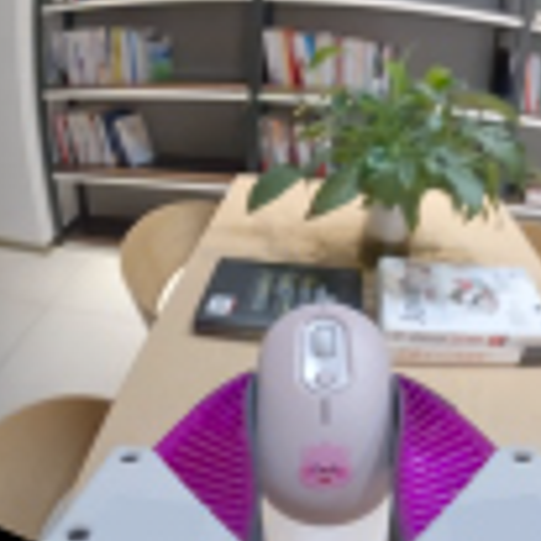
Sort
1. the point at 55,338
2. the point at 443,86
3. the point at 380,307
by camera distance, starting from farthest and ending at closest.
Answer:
the point at 55,338 > the point at 443,86 > the point at 380,307

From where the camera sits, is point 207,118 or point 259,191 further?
point 207,118

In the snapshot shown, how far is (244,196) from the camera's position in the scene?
1.11m

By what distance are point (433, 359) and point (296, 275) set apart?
26.2 centimetres

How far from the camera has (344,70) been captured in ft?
6.17

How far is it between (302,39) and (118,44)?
874mm

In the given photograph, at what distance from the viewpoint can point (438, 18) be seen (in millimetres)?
1799

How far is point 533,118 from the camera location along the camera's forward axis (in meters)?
1.76

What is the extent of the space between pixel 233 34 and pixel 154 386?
1881 mm

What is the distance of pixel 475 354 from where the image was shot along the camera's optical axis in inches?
24.09

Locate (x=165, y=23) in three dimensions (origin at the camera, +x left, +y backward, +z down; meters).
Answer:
(0.545, -1.982, -1.183)

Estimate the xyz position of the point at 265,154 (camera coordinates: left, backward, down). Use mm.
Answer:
(29, -2094, -534)

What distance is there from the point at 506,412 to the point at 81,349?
1.64 meters

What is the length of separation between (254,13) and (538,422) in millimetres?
1759

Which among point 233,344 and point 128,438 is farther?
point 233,344

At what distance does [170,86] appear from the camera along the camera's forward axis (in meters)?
1.97

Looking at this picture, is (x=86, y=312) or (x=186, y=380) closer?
(x=186, y=380)

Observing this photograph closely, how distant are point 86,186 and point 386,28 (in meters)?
1.93

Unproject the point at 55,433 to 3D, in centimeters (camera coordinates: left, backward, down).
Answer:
(30.7, -57.0, 23.9)

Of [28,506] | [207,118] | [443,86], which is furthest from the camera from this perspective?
[207,118]

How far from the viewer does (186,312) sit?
718mm

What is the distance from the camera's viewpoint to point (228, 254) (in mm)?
873

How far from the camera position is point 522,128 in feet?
6.68
